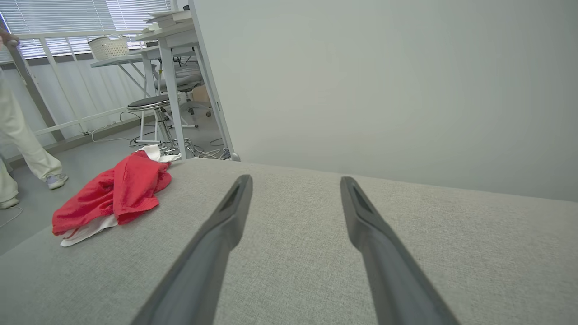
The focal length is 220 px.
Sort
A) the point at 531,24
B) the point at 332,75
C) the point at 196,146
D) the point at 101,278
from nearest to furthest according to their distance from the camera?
1. the point at 101,278
2. the point at 531,24
3. the point at 332,75
4. the point at 196,146

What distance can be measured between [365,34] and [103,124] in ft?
10.571

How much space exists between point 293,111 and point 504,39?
19.12 inches

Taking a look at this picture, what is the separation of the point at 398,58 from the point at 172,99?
1.130m

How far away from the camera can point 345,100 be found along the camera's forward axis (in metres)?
0.581

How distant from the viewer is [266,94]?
70.4 centimetres

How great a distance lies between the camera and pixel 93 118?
2479mm

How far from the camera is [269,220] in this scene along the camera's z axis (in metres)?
0.330

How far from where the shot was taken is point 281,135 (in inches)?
29.51

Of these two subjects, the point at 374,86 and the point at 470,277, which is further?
the point at 374,86

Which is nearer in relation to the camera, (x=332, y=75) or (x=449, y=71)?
(x=449, y=71)

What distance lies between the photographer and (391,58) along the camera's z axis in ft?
1.584

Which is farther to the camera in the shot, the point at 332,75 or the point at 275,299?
the point at 332,75

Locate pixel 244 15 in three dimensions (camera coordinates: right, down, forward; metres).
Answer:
(-0.123, -0.411, 0.613)

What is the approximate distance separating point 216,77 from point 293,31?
351 millimetres

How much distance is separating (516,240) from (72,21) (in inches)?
140.78

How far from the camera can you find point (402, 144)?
55.7 centimetres

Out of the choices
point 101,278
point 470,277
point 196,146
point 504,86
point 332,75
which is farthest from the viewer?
point 196,146

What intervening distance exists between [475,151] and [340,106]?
0.324 m

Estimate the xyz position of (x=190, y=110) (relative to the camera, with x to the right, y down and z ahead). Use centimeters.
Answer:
(-125.1, -65.1, 282.3)

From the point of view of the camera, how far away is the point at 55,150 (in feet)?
7.253

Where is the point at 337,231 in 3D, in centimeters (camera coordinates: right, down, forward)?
(6.4, 9.3, 29.2)

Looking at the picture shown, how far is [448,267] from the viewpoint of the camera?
22.7cm
